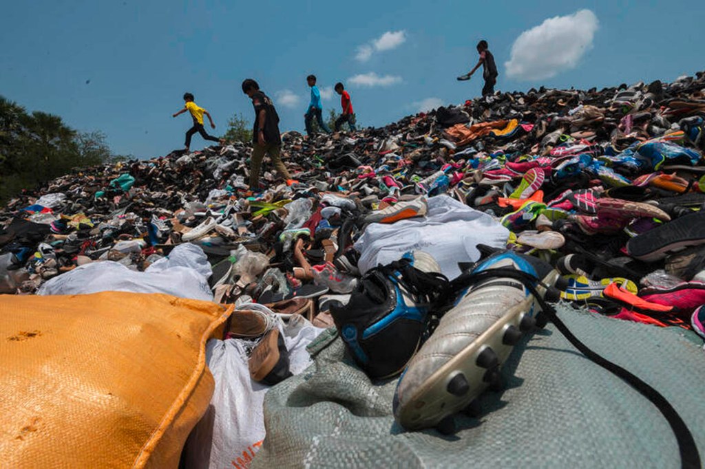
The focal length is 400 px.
**From this vantage point, how far off is the soccer cleat @ (472, 339)?**
40.2 centimetres

**Can you see whether the rubber sole @ (470, 368) or the blue sports shoe with stripe @ (390, 313) is farther from the camera?**
the blue sports shoe with stripe

**Is point (654, 368) less than 65 centimetres from the camera?**
yes

**Along the viewing direction, how far away is point (328, 391)?**
46.1 centimetres

**From the camera, how far is point (683, 357)?**
43.9 centimetres

**How far is point (372, 360) from where the picture was taken?**
48.6 centimetres

**I want to know how far the soccer cleat @ (472, 339) is from the blue sports shoe with stripe @ (390, 313).**
11.1 centimetres

